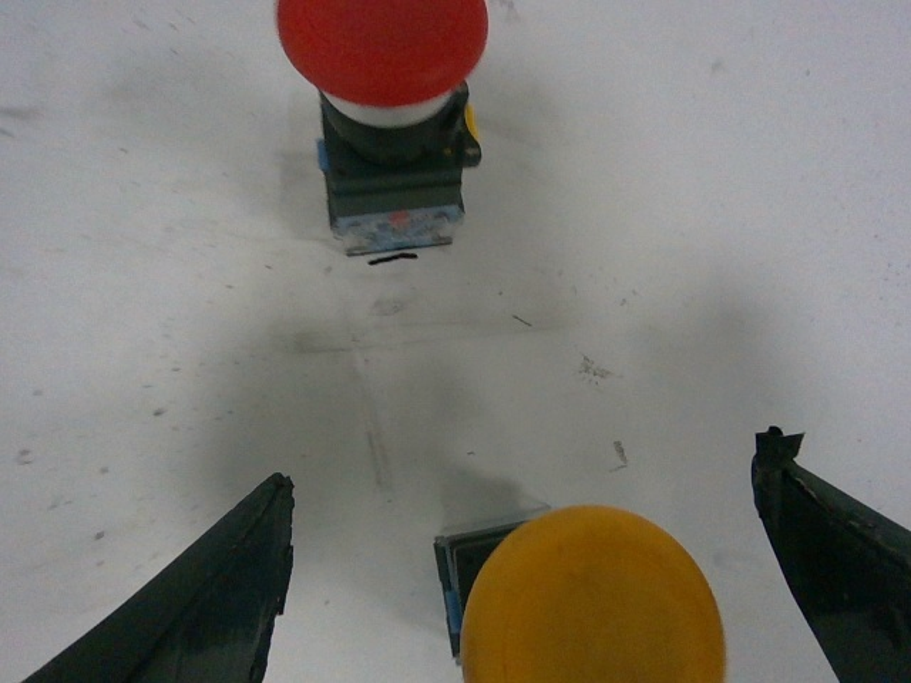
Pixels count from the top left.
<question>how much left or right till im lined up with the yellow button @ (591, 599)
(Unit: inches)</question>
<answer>right: 0.4</answer>
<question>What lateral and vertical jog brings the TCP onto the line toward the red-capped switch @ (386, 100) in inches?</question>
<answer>left: 0.8; up: 2.3</answer>
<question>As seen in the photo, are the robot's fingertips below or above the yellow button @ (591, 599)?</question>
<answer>above</answer>
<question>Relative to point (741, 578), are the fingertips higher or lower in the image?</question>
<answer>higher</answer>
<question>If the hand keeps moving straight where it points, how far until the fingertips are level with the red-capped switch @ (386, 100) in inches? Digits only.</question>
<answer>1.4</answer>
